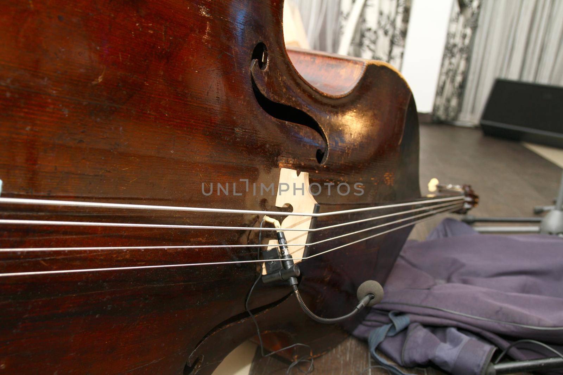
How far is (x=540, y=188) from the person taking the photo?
6.87 ft

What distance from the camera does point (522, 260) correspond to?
1.16m

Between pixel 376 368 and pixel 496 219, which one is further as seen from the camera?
pixel 496 219

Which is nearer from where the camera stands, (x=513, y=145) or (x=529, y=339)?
(x=529, y=339)

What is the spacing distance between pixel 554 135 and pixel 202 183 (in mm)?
3120

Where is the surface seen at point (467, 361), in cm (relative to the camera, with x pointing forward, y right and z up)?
(83, 37, -34)

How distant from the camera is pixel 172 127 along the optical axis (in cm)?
52

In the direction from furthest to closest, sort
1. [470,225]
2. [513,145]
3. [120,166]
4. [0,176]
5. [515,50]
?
[515,50] > [513,145] > [470,225] > [120,166] > [0,176]

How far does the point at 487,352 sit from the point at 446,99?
3073 millimetres

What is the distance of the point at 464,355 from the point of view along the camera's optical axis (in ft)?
2.76

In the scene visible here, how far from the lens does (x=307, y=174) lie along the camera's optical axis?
694mm

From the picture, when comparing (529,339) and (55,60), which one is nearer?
(55,60)

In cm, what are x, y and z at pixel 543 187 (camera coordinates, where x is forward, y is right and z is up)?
(212, 132, 0)

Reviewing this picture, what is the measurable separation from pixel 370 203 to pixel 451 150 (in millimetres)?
1986

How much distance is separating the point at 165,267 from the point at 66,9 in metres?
0.31

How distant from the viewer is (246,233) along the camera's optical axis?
2.05 ft

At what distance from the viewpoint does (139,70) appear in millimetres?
480

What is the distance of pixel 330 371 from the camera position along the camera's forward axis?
2.81 ft

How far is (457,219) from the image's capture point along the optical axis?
1542 millimetres

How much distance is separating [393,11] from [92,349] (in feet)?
10.4

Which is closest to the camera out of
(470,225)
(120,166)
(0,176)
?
(0,176)

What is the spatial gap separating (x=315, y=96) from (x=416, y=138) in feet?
1.30

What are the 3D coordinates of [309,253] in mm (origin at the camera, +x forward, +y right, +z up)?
(712, 48, -112)
